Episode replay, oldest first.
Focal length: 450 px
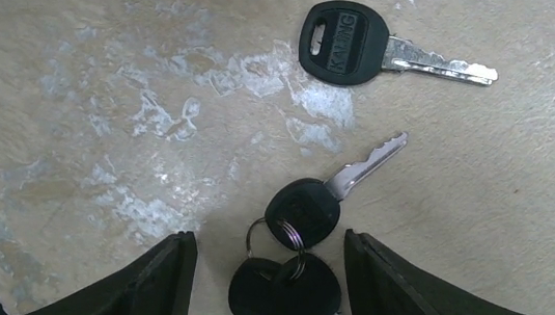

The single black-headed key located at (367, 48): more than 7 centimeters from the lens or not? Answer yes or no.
yes

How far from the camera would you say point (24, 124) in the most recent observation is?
approximately 17.1 centimeters

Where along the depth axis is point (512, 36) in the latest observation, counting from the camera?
approximately 14.2 centimeters

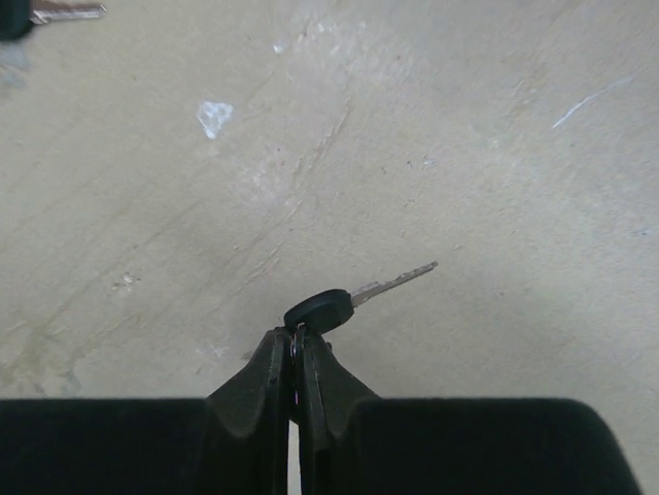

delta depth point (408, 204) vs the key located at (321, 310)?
approximately 5.2 centimeters

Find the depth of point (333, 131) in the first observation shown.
approximately 15.3 centimeters

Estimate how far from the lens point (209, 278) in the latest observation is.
approximately 20.2 centimeters

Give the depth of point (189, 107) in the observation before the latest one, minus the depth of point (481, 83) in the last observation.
-3.5 centimeters

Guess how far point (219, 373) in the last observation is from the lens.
approximately 20.1 centimeters

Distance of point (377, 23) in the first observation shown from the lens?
approximately 14.4 centimeters

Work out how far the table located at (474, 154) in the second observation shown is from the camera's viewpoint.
approximately 19.5 centimeters

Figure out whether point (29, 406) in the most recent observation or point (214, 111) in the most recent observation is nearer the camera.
point (29, 406) in the most recent observation

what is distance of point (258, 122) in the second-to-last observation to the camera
approximately 15.7 centimeters

